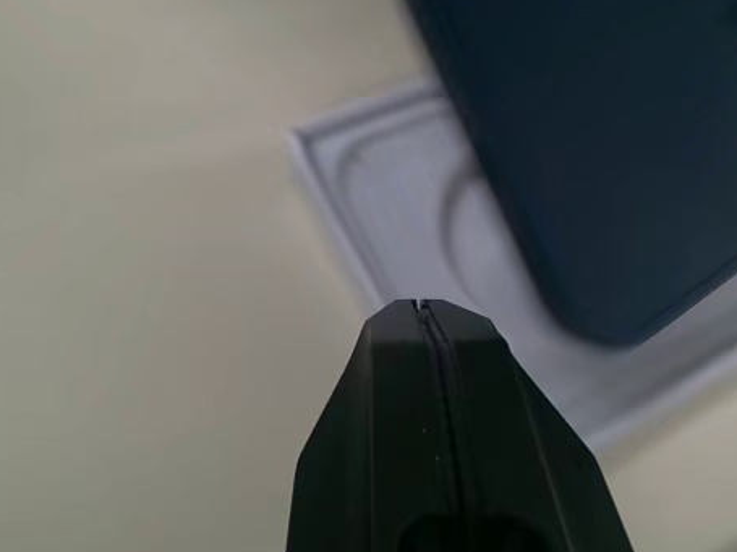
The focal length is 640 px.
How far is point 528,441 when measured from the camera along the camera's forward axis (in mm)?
64

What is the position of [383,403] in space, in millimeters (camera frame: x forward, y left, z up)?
(68, -2, -14)

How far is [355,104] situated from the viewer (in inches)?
6.14

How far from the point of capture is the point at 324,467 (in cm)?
6.5

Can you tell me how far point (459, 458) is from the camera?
0.063 metres

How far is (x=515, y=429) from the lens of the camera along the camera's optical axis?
66 millimetres

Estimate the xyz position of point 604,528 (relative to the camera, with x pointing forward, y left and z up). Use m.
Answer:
(0.059, -0.022, -0.023)

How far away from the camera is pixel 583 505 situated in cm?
6.0

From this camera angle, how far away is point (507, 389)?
0.229ft

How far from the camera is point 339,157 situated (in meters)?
0.154

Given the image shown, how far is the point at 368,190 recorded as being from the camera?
15.0 cm
